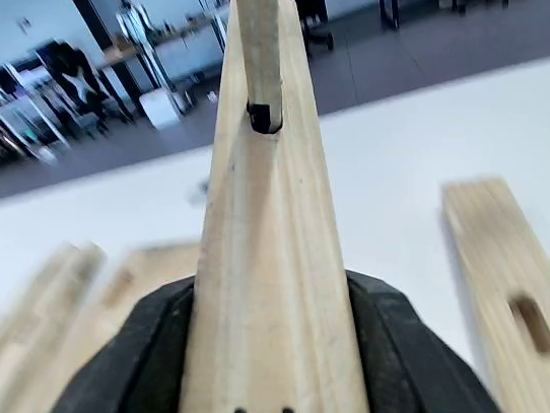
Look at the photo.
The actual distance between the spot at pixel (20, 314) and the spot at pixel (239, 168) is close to 12.0 inches.
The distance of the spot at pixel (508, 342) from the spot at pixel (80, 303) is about 13.3 inches.
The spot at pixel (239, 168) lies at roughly 3.9 inches from the camera.
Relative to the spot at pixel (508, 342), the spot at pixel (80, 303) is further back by 6.2 inches.
